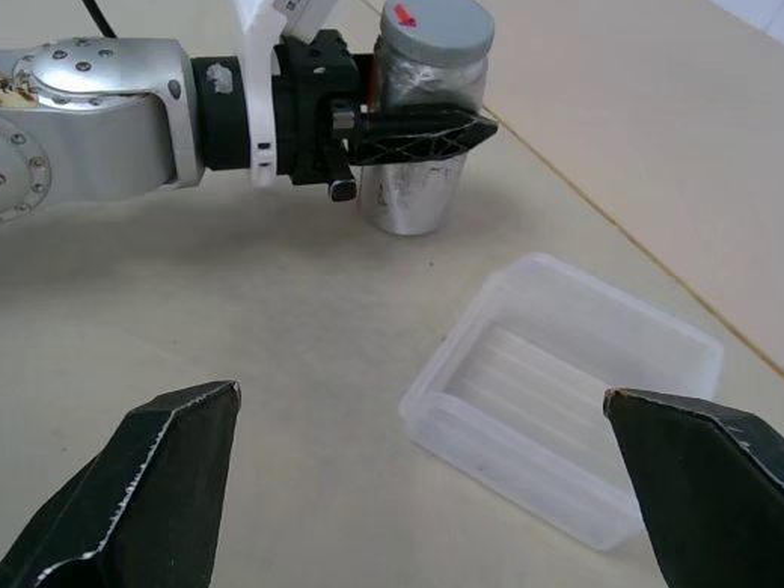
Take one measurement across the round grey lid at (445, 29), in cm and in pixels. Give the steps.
True size ≈ 4.9 cm
Edge pixels: (382, 13), (491, 41)
Apparent size = √((491 - 382)² + (41 - 13)²) = 113 px
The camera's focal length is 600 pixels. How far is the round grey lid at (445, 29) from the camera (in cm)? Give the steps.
Depth = focal length × true size / apparent size = 600 × 4.9 / 113 = 26.0 cm
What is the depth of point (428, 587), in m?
0.220
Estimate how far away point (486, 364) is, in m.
0.281
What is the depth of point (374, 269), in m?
0.314
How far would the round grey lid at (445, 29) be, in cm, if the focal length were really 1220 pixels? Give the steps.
Depth = focal length × true size / apparent size = 1220 × 4.9 / 113 = 52.9 cm
